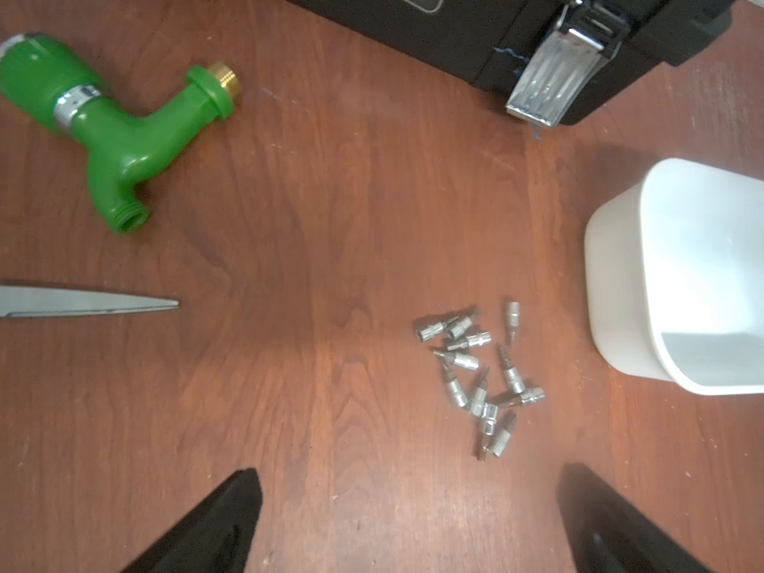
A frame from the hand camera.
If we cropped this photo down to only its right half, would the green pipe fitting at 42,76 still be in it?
no

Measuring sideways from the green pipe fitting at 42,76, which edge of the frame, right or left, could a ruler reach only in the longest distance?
right

